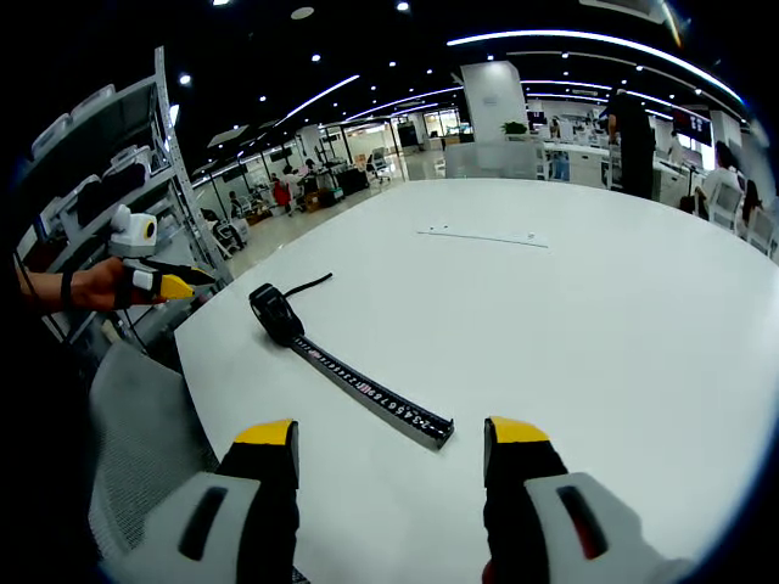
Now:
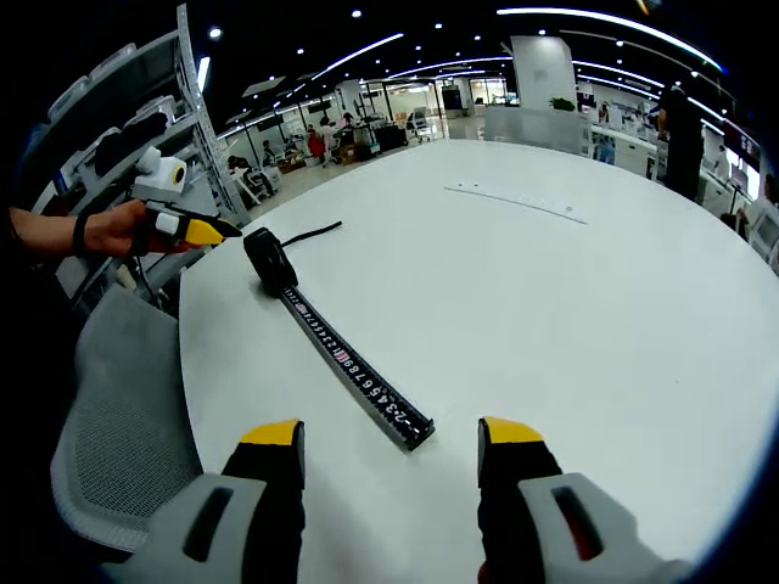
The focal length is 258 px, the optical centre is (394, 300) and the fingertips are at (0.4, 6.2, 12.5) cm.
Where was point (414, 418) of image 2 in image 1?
[436, 423]
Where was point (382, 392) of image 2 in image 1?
[406, 409]
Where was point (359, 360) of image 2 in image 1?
[381, 389]
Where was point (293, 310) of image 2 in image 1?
[308, 356]
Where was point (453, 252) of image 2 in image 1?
[437, 293]
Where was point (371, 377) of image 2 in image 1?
[394, 400]
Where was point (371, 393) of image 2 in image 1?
[397, 412]
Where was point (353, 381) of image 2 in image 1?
[380, 405]
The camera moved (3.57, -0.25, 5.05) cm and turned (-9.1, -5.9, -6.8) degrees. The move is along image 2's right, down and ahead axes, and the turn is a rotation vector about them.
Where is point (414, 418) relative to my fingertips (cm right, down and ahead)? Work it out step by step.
Same point in image 1: (436, 423)
Lens distortion: too large to triangulate
Depth by eye ≈ 17.0 cm
Right of the camera ≈ 1.4 cm
Down from the camera ≈ 8.4 cm
Offset = (right, down, depth) - fingertips = (1.4, 8.4, 17.0) - (0.4, 6.2, 12.5) = (1.0, 2.2, 4.5) cm
Between the fingers? no
